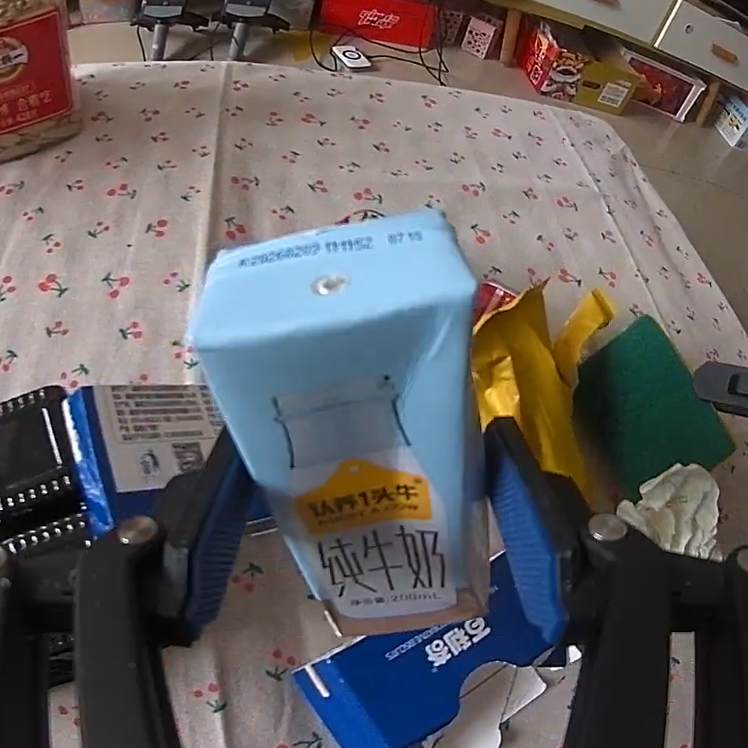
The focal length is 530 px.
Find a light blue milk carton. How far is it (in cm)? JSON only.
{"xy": [332, 340], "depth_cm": 8.1}
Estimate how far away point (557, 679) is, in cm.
17.8
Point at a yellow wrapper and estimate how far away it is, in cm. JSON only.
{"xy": [521, 371], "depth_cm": 20.6}
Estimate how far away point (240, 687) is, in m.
0.154
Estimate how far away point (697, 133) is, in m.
1.386
